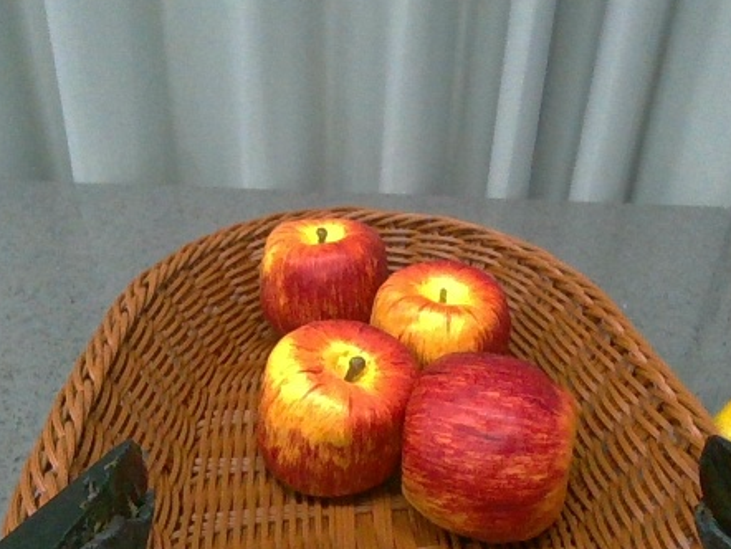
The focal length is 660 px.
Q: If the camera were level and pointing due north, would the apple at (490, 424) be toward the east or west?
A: east
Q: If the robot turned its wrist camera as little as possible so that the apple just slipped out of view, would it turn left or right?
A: left
